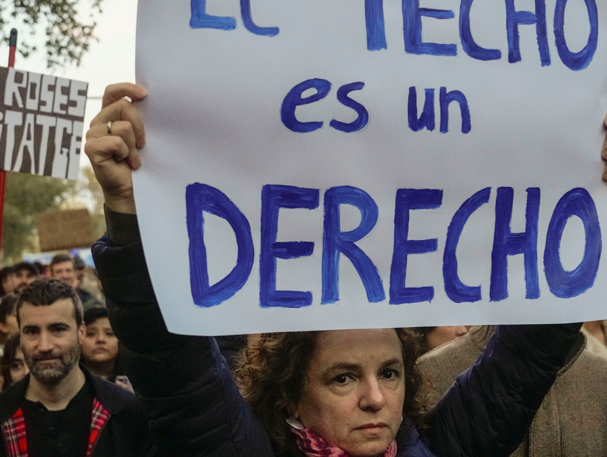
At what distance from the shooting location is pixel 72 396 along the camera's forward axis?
10.7ft

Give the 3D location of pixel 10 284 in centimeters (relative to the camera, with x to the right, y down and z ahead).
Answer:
(-256, 48, 792)

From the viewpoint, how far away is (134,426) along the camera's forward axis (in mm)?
3225

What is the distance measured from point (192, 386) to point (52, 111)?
3511 mm

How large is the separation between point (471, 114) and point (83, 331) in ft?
6.79

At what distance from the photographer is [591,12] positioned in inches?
85.4

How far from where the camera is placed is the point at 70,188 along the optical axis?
156 feet

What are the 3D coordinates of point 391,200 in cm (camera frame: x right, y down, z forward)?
(19, -6, 193)

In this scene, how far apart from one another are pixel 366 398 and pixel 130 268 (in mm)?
589

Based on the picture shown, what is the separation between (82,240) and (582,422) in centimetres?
1026

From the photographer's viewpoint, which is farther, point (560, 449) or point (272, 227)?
point (560, 449)

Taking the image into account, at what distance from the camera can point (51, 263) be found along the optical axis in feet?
24.7

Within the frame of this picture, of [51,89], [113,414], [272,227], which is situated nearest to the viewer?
[272,227]

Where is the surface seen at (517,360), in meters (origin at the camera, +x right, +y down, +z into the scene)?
(0.50, 0.31, 2.12)

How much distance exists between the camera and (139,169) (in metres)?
1.70

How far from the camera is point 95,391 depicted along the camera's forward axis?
3279 millimetres

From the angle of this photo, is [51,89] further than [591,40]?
Yes

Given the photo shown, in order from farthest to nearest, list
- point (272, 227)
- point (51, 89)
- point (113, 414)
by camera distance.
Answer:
point (51, 89) > point (113, 414) > point (272, 227)

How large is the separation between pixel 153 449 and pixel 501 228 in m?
1.70

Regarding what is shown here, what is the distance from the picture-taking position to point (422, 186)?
196 cm

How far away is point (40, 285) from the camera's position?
11.6 feet

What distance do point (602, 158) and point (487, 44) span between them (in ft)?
1.27

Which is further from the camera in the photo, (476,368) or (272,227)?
(476,368)
